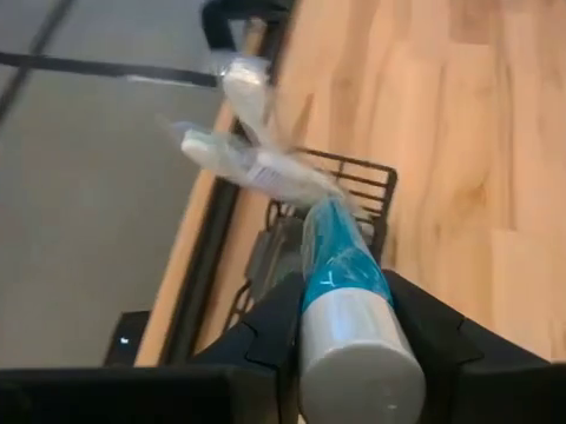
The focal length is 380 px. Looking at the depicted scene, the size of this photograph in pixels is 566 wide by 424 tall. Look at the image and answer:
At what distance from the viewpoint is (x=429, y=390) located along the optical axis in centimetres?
6.7

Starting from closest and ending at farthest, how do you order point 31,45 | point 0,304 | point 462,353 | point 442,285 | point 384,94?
point 462,353 < point 442,285 < point 384,94 < point 0,304 < point 31,45

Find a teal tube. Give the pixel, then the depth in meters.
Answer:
(341, 265), 0.090 meters

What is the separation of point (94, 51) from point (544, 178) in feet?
5.95

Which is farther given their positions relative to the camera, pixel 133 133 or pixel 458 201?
pixel 133 133

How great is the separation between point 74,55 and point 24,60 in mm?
233

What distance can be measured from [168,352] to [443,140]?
29.9 cm

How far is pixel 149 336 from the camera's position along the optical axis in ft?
1.00

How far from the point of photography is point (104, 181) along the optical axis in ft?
4.59

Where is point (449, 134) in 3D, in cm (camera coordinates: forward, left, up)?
(35.1, -15.8, 7.3)

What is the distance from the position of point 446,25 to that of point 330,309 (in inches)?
17.06

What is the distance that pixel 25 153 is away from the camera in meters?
1.50

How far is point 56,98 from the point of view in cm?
158.9

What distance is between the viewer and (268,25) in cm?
41.7

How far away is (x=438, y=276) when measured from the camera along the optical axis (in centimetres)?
30.1

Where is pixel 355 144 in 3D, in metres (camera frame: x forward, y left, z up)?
(0.361, -0.070, 0.064)

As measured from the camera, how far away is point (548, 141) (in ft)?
1.09

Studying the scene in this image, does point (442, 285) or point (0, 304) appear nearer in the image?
point (442, 285)
